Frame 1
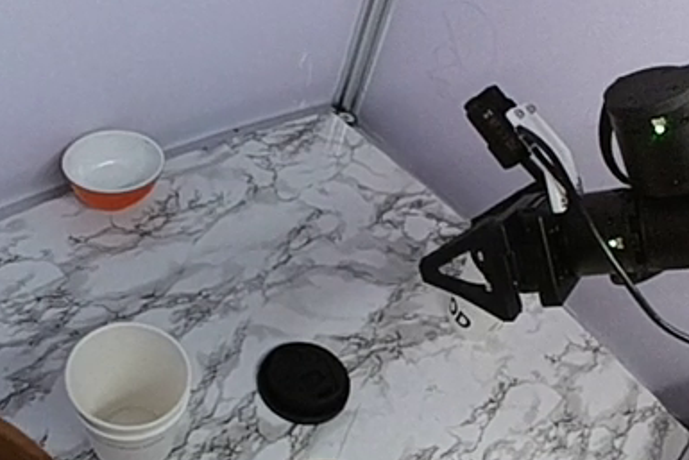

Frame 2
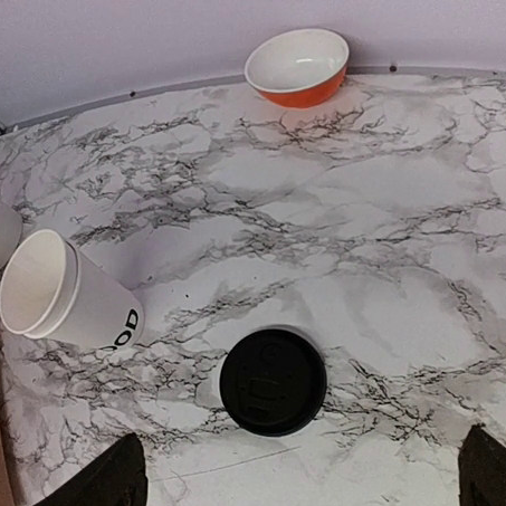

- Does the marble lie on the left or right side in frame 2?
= right
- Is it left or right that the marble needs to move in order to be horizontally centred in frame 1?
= left
